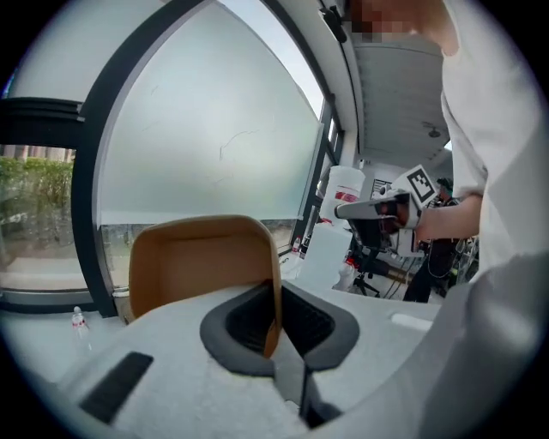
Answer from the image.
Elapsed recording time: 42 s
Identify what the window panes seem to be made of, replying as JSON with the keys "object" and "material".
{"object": "window panes", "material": "glass"}
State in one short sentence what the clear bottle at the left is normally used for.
It is normally used for holding a drink such as water.
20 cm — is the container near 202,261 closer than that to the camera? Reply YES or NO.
YES
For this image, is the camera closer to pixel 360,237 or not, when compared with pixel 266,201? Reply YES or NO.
YES
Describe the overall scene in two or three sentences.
A wide, distorted fisheye view shows a dark gripper holding the edge of a tan, open container above a pale surface. Behind it are large dark-framed windows, with greenery visible outside on the left. A person in a white top stands on the right, near some equipment and a black-and-white square marker.
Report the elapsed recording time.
42 seconds
